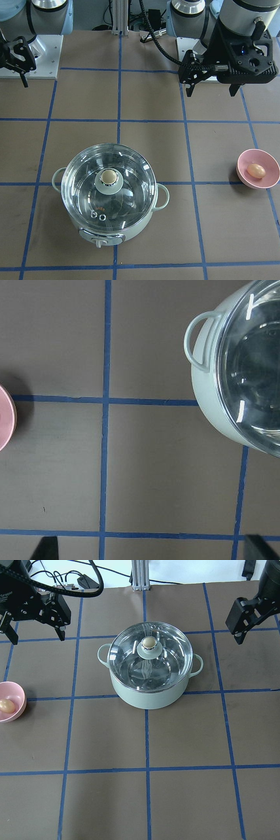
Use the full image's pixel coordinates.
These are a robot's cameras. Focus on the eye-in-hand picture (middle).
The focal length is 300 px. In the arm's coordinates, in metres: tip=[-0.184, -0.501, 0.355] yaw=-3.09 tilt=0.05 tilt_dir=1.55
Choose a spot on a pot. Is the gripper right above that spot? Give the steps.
Pot: pixel (206, 390)
Going straight down, the gripper lands at: (133, 435)
Error right in the picture ≈ 0.097 m
Error up in the picture ≈ 0.075 m
Picture right, in the arm's axes = (cos(yaw), sin(yaw)) = (cos(-3.09), sin(-3.09)) = (-0.999, -0.052)
Picture up, in the arm's axes = (-sin(yaw), cos(yaw)) = (0.052, -0.999)
Move = error right × picture right + error up × picture up = 0.097 × (-0.999, -0.052) + 0.075 × (0.052, -0.999) = (-0.093, -0.080) m
Target = tip + move = (-0.184, -0.501) + (-0.093, -0.080) = (-0.277, -0.581) m
Distance to move = √((-0.093)² + (-0.080)²) = 0.123 m
Lined up (within 0.02 m)? 0.123 ≥ 0.02, so no
